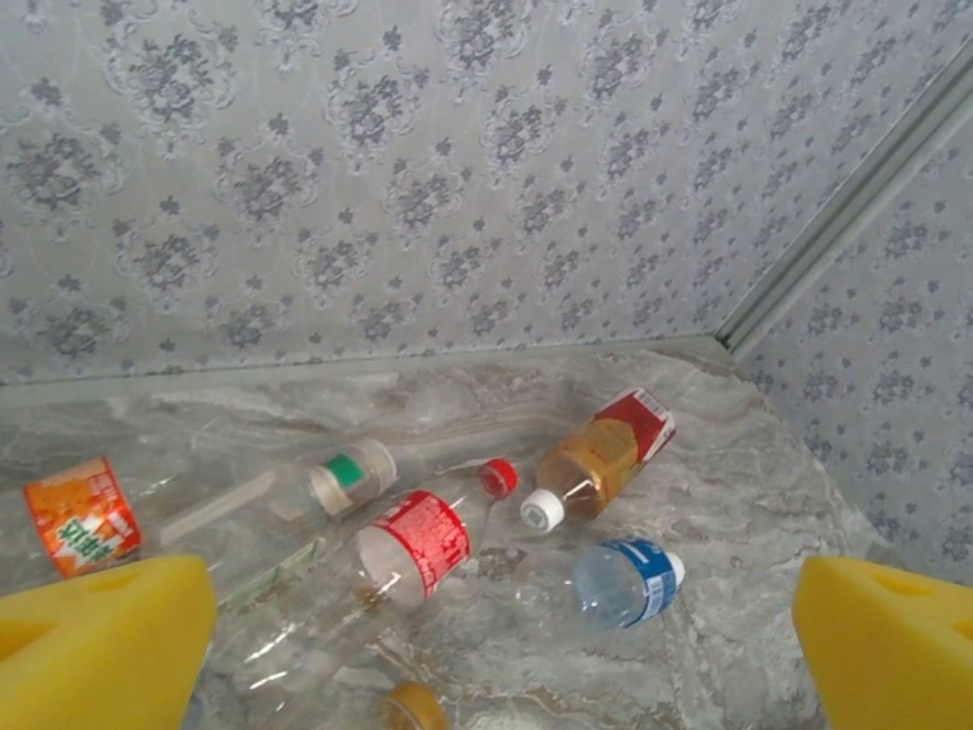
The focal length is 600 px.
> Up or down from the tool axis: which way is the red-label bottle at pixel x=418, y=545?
down
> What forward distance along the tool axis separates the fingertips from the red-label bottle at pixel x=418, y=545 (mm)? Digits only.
220
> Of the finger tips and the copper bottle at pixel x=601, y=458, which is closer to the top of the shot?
The copper bottle at pixel x=601, y=458.
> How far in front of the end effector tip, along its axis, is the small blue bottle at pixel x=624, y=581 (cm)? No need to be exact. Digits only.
24
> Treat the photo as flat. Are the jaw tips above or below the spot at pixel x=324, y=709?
Above.
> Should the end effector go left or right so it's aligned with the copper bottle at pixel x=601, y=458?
right
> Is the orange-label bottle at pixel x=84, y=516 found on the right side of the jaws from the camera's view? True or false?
False.
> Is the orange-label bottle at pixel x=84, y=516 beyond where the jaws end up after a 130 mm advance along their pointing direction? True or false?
True.
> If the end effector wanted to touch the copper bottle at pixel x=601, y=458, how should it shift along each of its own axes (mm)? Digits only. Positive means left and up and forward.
(-82, -205, 337)
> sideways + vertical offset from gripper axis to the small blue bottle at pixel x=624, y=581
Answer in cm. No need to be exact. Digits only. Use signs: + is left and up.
(-9, -24)
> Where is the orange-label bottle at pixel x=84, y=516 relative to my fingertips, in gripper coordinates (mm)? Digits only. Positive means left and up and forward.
(226, -140, 183)
